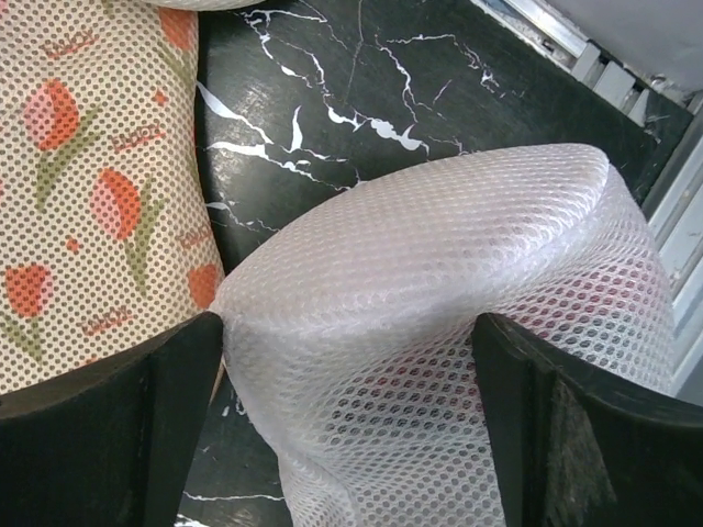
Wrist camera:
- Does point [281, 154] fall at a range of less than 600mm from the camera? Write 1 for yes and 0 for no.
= 1
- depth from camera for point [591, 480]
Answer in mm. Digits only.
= 73
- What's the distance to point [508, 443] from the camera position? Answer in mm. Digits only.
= 115
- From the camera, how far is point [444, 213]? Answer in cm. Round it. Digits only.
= 15
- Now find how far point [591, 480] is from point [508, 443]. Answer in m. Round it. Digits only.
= 0.04
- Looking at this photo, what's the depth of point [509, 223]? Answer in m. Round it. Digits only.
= 0.14
